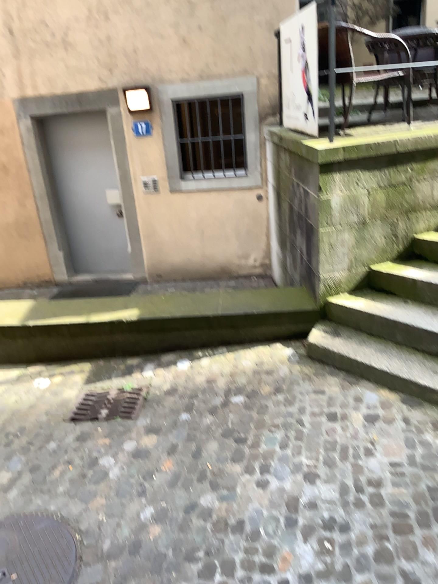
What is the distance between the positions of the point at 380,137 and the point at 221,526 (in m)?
2.70

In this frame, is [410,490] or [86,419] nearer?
[410,490]

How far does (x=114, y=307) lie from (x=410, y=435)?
2.37 meters

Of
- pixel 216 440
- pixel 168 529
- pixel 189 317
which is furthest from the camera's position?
pixel 189 317

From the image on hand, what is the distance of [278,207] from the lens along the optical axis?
4.12 meters

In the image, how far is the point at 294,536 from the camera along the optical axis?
2188 millimetres

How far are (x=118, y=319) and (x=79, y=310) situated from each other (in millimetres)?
339

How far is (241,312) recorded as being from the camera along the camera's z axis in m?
3.86

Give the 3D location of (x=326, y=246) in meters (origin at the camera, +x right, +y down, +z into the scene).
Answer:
(0.80, -0.29, 3.62)

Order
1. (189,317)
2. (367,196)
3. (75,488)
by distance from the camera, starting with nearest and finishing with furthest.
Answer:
(75,488) → (367,196) → (189,317)

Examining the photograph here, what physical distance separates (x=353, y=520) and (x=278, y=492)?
38 cm

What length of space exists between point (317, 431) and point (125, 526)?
1.16m

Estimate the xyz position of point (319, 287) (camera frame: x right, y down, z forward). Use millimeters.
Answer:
(785, 14, 3775)

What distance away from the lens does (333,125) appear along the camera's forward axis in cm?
371

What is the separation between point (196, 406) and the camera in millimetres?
3201

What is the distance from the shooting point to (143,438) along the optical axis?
2.97m

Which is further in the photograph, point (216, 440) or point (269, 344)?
point (269, 344)

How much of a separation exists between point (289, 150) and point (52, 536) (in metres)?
2.99

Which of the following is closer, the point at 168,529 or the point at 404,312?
the point at 168,529

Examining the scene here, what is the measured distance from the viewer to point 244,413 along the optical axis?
3.06m

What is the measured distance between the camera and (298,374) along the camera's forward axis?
3357 mm

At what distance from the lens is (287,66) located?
3.81m

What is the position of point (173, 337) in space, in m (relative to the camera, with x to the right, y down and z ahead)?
(-0.36, 0.42, 3.90)
